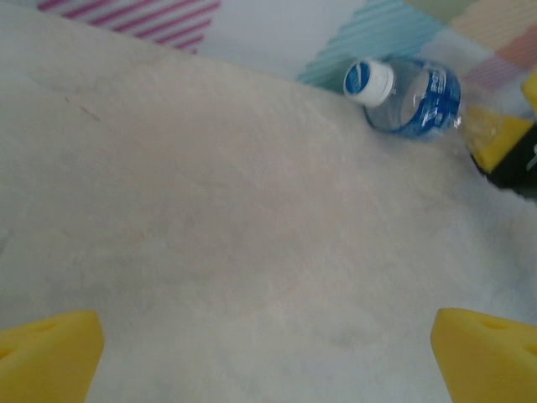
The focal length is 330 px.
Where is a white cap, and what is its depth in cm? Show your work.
Position in the image: (367, 83)
Edges: (345, 76), (391, 89)
Size in pixels = sqrt((391 - 345)^2 + (89 - 76)^2) = 48 px
Actual size ≈ 3.7 cm
Distance from the camera = focal length * actual size / size in pixels = 330 * 3.7 / 48 = 25.4 cm
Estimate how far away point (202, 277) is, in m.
0.152
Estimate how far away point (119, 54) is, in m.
0.174
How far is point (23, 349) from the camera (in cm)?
6.7
